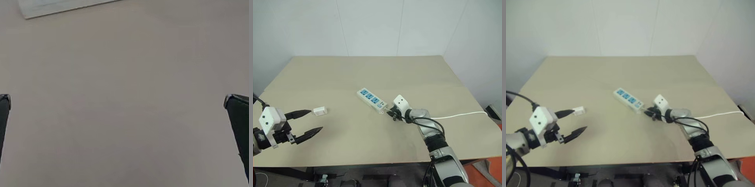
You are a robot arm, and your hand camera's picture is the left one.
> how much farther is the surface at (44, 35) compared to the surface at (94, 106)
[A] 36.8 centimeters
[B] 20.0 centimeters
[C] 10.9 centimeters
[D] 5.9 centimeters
D
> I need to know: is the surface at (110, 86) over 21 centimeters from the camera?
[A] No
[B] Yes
B
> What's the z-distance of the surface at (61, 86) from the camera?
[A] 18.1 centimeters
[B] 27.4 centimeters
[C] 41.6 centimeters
B
